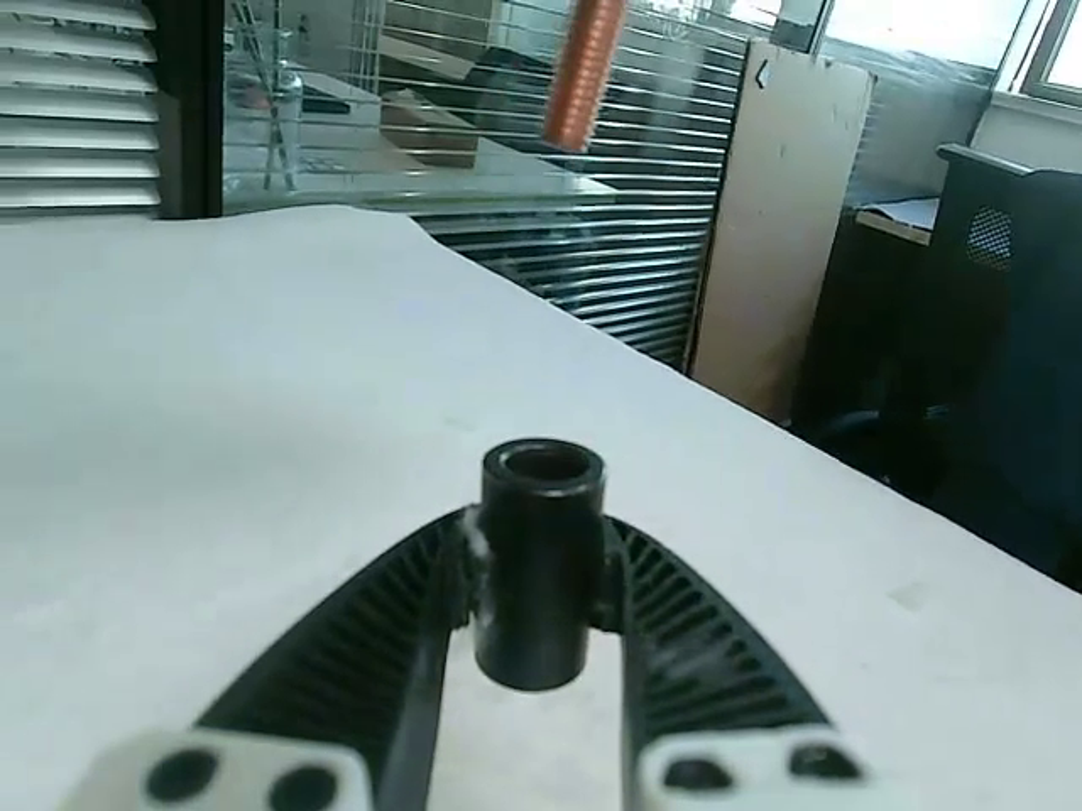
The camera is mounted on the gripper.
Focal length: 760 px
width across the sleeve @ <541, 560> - 2.1 centimetres
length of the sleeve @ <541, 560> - 4.1 centimetres
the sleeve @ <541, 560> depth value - 11.4 centimetres
